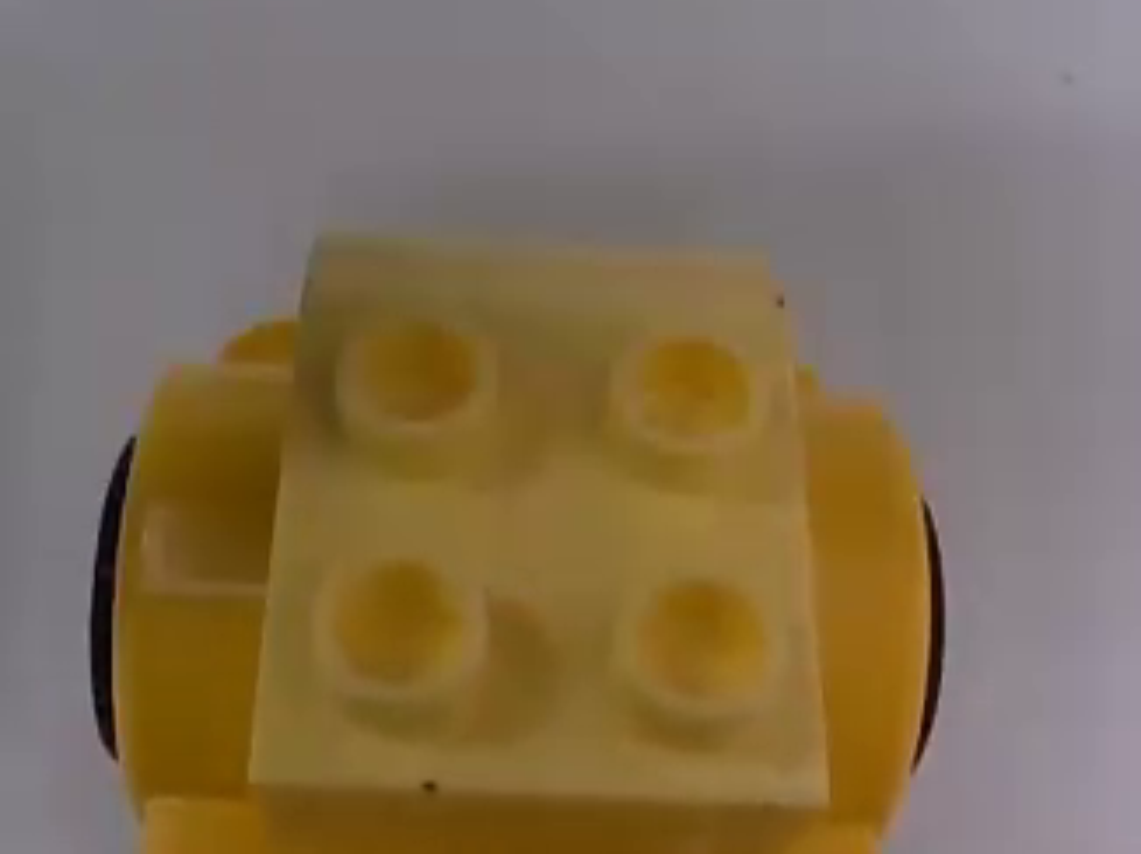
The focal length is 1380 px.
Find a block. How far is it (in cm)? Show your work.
Pixel: (540, 596)
Edge pixels: (270, 551), (815, 577)
Size in the image = sqrt((815 - 270)^2 + (577 - 551)^2) = 546 px
Physical size ≈ 3.2 cm
Depth = focal length * physical size / size in the image = 1380 * 3.2 / 546 = 8.1 cm
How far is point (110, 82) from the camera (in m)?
0.151
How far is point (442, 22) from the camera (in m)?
0.157
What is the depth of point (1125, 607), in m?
0.128
